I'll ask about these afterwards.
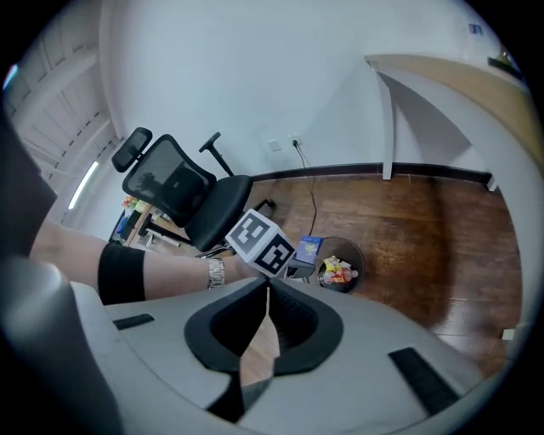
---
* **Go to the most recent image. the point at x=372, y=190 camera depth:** 727 mm.
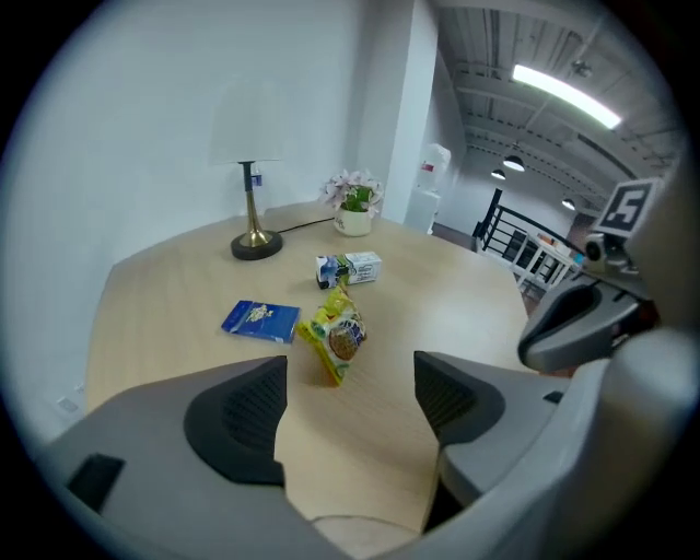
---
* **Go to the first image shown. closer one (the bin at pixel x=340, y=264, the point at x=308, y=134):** The bin at pixel x=340, y=264.
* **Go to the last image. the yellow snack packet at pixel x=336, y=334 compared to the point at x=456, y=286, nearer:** The yellow snack packet at pixel x=336, y=334.
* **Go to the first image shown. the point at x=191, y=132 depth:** 1077 mm.
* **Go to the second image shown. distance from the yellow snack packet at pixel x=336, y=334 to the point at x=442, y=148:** 1905 mm.
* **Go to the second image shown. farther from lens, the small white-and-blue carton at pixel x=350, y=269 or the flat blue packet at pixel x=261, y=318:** The small white-and-blue carton.
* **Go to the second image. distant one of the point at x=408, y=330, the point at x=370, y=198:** The point at x=370, y=198.
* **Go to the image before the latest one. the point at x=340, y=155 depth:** 797 mm.
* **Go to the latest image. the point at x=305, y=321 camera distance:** 232 mm.
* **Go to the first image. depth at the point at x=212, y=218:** 686 mm.
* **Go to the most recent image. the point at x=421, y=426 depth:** 131 mm.
